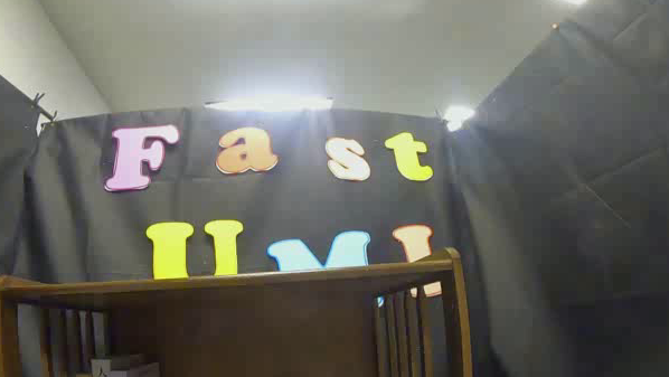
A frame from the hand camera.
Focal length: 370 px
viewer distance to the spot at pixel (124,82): 2.708 metres
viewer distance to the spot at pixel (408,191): 1.411 metres
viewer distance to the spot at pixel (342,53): 2.751 metres
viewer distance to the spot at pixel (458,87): 3.065 metres
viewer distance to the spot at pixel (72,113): 2.160 metres
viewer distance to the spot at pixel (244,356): 0.601 metres
